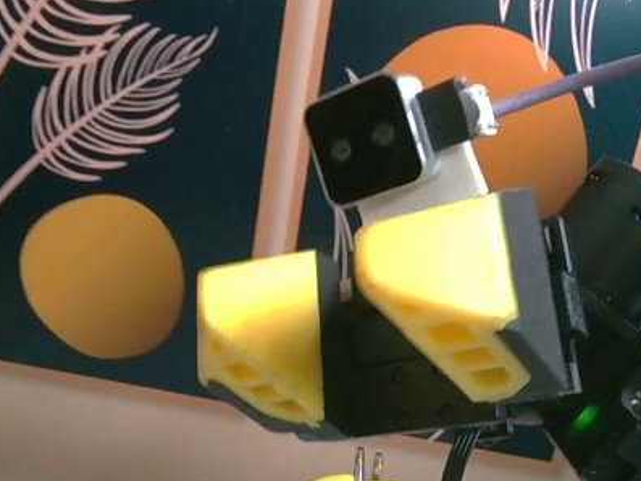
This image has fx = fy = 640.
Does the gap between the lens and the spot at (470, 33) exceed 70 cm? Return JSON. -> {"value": false}
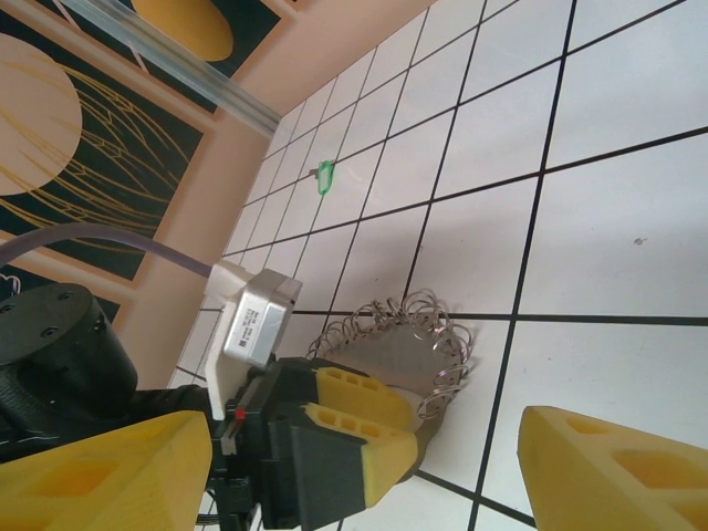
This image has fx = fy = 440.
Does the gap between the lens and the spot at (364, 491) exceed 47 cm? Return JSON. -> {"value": false}
